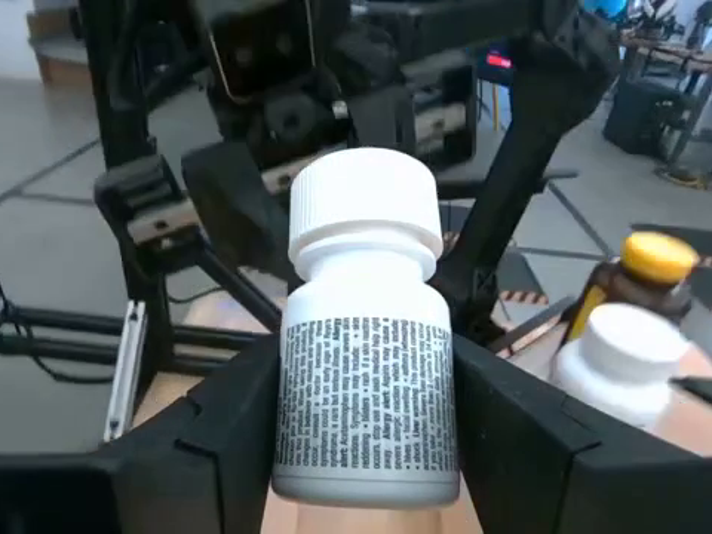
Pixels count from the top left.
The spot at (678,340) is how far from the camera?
Its depth is about 290mm.
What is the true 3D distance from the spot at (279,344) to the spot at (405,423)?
The distance is about 31mm.
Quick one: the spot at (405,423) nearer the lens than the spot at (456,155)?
yes
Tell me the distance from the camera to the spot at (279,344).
Roughly 97mm.
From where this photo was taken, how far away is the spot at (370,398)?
It's about 81mm away.
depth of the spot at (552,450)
About 65mm.
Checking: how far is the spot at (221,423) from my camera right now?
Maybe 64mm.
